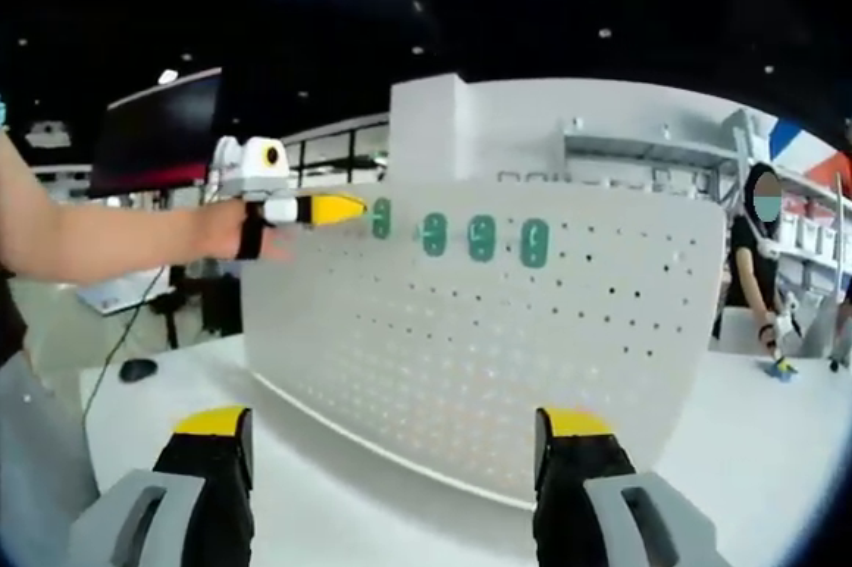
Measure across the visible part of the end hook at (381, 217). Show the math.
Actual size ≈ 4.8 cm
Edges: (381, 197), (381, 238)
Size in the image = 238 − 197 = 41 px
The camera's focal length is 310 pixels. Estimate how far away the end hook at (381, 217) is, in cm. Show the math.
Depth = focal length × actual size / size in the image = 310 × 4.8 / 41 = 36.3 cm
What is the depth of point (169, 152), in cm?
66.8
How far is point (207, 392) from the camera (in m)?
0.48
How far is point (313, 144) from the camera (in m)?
4.36
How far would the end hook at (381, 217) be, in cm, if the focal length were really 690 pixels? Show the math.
Depth = focal length × actual size / size in the image = 690 × 4.8 / 41 = 80.8 cm
